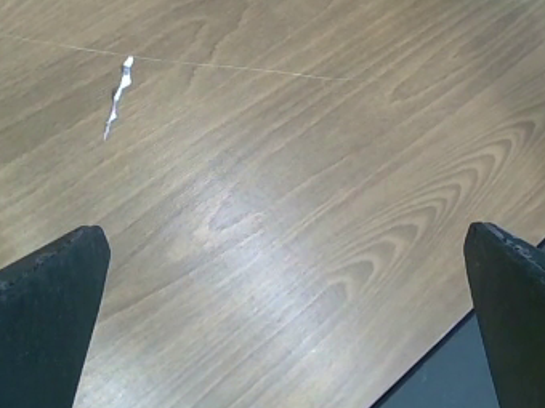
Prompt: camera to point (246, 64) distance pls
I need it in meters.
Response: roughly 0.371 metres

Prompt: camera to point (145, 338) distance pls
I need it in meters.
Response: roughly 0.330 metres

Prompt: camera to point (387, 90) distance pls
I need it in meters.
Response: roughly 0.410 metres

